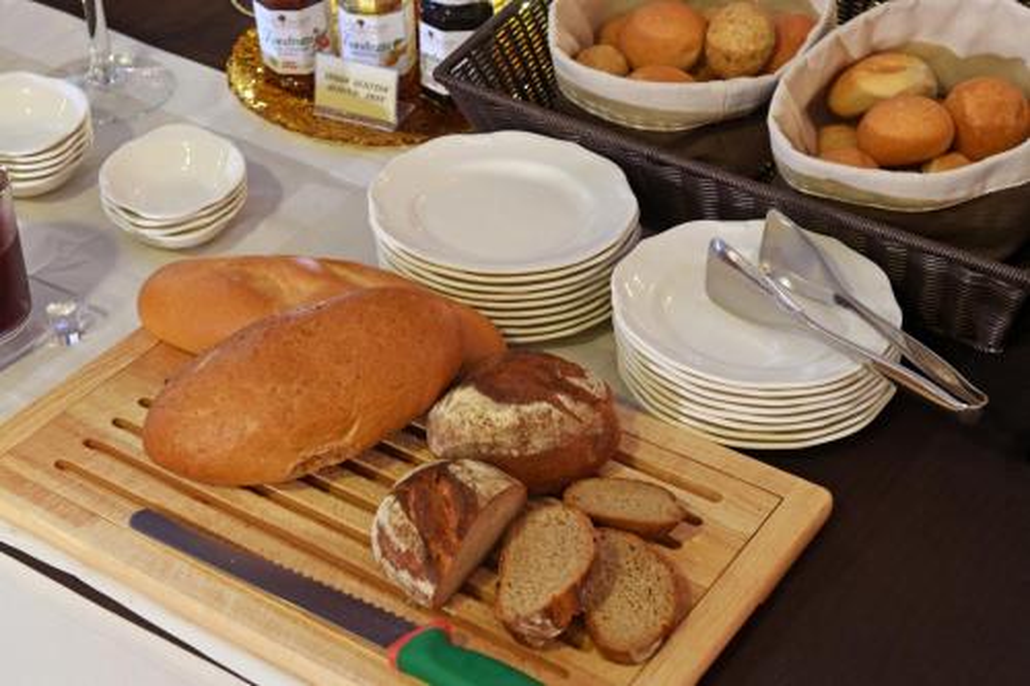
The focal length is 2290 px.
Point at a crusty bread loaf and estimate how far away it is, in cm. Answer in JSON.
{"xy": [268, 293], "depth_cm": 160.6}
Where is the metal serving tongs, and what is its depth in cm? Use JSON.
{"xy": [787, 314], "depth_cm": 156.8}
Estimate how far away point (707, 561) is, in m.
1.451
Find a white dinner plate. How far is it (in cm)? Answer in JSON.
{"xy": [728, 336], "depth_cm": 158.2}
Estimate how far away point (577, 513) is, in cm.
142.2
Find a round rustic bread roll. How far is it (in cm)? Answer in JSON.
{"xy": [528, 419], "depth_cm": 146.6}
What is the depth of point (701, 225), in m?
1.657
